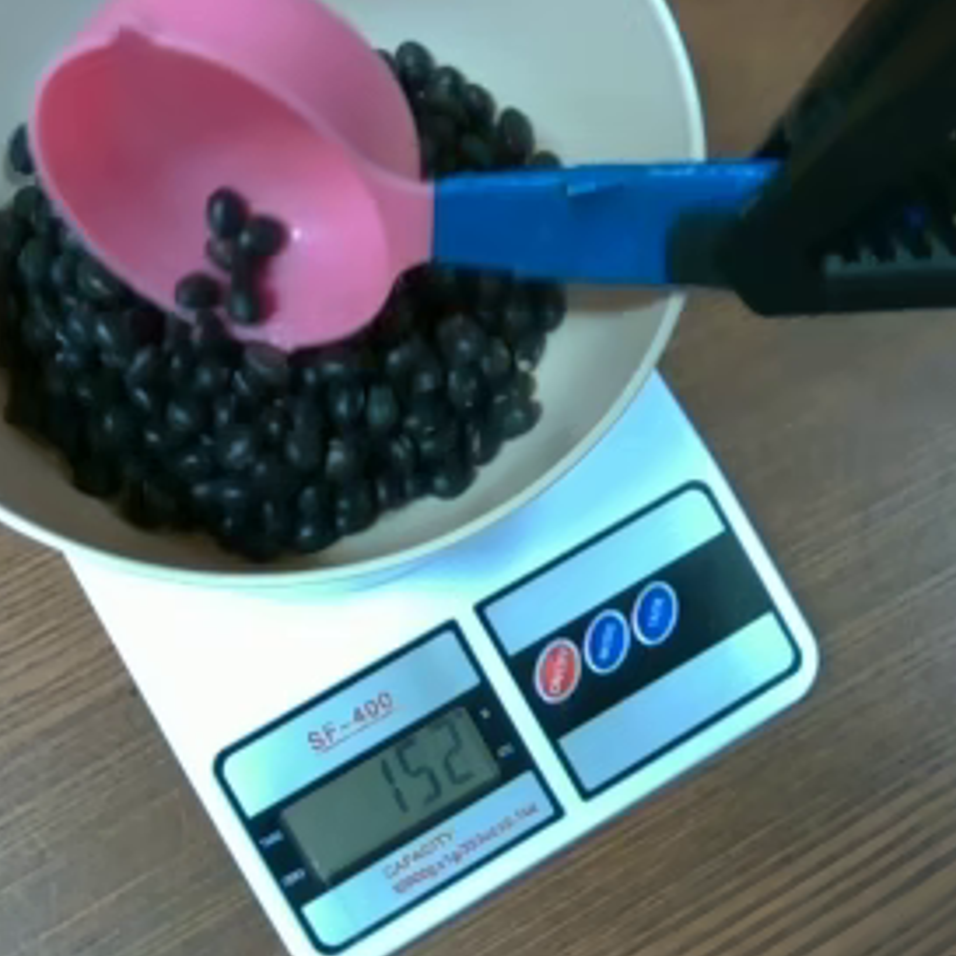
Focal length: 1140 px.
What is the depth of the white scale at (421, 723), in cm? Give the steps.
Real span ≈ 15.1 cm
Edge pixels: (195, 782), (726, 483)
Span in pixels = √((726 - 195)² + (782 - 483)²) = 609 px
Depth = focal length · real span / span in pixels = 1140 · 15.1 / 609 = 28.3 cm
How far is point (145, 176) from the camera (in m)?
0.219
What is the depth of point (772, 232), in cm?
17.3
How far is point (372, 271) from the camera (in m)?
0.216
